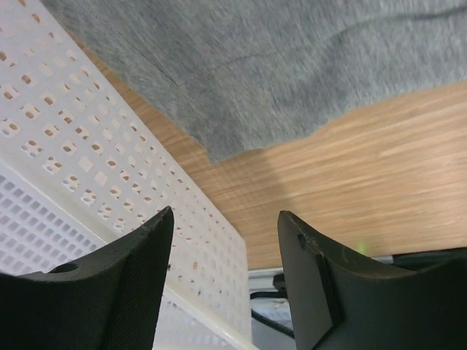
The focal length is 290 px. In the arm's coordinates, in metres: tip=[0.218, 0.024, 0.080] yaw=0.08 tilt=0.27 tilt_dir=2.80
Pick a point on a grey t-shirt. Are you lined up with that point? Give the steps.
Grey t-shirt: at (250, 74)
Where the gripper would land: (250, 142)
Gap right in the image: about -0.004 m
Gap up in the image: about 0.042 m
Image right, in the arm's axes = (cos(yaw), sin(yaw)) = (cos(0.08), sin(0.08)) = (0.997, 0.080)
Image up, in the arm's axes = (-sin(yaw), cos(yaw)) = (-0.080, 0.997)
Move = gap right * image right + gap up * image up = -0.004 * (0.997, 0.080) + 0.042 * (-0.080, 0.997) = (-0.007, 0.042) m
New position = tip + move = (0.218, 0.024) + (-0.007, 0.042) = (0.211, 0.066) m
Distance to move = sqrt((-0.007)^2 + 0.042^2) = 0.043 m
Lined up (within 0.02 m)? 0.043 >= 0.02, so no
